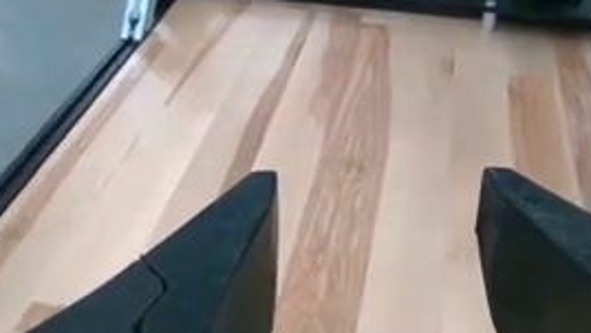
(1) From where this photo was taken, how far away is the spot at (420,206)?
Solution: The camera is separated from the spot at (420,206) by 46.6 centimetres.
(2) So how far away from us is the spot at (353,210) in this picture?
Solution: The scene depth at the spot at (353,210) is 46.4 centimetres.
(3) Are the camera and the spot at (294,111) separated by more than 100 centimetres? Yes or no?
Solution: no
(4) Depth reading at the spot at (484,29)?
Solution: Seen from the camera, the spot at (484,29) lies at a depth of 66.1 centimetres.
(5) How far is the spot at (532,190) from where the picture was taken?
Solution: The spot at (532,190) is at a depth of 9.6 centimetres.
